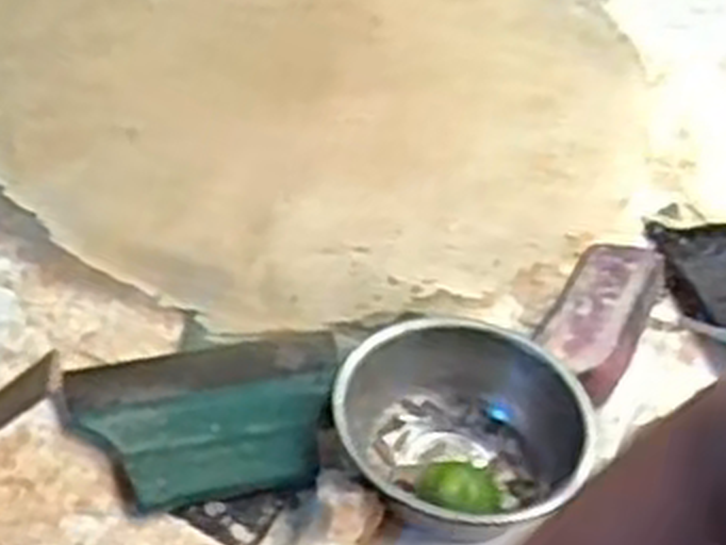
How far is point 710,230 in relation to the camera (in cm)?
108.1

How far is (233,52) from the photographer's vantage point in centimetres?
115.3

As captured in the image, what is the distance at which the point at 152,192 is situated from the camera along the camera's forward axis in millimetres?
1007

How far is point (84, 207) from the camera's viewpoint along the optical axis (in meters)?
0.98

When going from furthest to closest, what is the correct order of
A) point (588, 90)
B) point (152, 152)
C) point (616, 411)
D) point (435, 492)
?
point (588, 90) > point (152, 152) > point (616, 411) > point (435, 492)

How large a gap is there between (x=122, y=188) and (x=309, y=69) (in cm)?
23.0

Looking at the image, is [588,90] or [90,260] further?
[588,90]

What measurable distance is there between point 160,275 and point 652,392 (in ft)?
1.22

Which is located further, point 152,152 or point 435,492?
point 152,152

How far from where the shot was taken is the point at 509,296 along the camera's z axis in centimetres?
98.8

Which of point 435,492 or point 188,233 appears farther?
point 188,233

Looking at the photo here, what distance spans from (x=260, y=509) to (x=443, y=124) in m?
0.41

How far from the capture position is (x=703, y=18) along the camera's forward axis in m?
1.30

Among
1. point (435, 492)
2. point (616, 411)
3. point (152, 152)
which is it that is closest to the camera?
point (435, 492)

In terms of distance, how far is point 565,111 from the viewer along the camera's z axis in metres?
1.14

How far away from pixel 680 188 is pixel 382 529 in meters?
0.44

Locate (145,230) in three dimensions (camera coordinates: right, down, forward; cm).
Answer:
(-16.8, -3.2, 97.8)

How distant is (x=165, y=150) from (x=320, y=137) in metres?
0.14

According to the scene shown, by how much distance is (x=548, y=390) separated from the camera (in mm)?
904

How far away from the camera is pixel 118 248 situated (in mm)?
964

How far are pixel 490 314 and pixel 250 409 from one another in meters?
0.22

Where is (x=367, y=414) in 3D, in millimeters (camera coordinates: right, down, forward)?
(2, 99, 903)

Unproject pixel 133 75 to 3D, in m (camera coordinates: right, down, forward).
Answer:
(-0.202, -0.174, 1.109)
